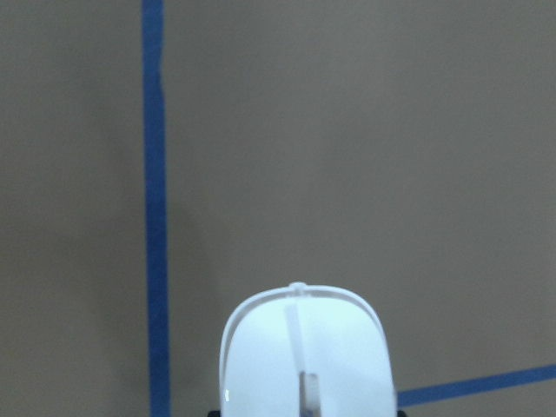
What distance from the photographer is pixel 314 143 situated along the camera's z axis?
0.217m

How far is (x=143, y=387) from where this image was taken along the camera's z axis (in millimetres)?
207

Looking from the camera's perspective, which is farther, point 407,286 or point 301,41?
point 407,286

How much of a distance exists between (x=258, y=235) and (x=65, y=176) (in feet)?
0.321

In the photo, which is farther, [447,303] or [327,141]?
[447,303]

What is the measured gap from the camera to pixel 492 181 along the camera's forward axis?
24.7cm

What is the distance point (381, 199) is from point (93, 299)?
6.35 inches

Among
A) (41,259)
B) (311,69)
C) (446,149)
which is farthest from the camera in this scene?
(446,149)

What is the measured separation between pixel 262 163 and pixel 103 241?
88 millimetres

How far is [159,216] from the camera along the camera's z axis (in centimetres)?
20.2

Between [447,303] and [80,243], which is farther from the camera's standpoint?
[447,303]

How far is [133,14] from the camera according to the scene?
18.9 centimetres

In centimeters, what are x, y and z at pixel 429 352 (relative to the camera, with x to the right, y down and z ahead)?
(9.3, 8.7, 24.7)

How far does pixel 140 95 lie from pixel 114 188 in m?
0.047

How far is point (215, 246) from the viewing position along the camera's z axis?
209mm

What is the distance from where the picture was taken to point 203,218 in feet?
0.678

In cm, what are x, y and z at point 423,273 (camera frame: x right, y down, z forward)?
(8.7, 3.8, 24.1)

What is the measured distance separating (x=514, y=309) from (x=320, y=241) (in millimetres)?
143

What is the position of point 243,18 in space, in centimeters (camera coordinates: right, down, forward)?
(-1.7, -9.5, 20.1)

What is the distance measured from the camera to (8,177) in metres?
0.185

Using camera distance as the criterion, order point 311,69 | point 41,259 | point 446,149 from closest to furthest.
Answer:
point 41,259
point 311,69
point 446,149

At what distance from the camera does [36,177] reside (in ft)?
0.616

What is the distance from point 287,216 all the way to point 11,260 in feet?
0.441
